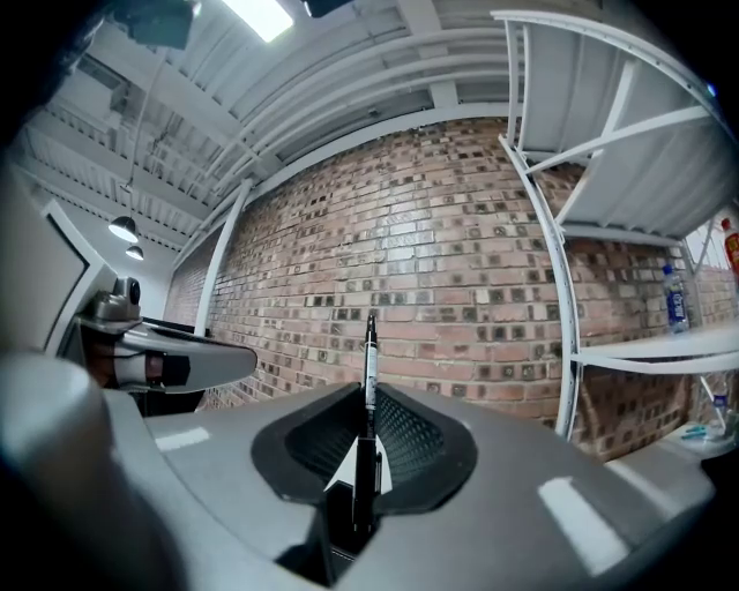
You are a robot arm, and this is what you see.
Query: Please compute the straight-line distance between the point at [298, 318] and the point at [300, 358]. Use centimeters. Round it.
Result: The distance is about 20 centimetres.
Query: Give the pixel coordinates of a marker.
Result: [370, 371]
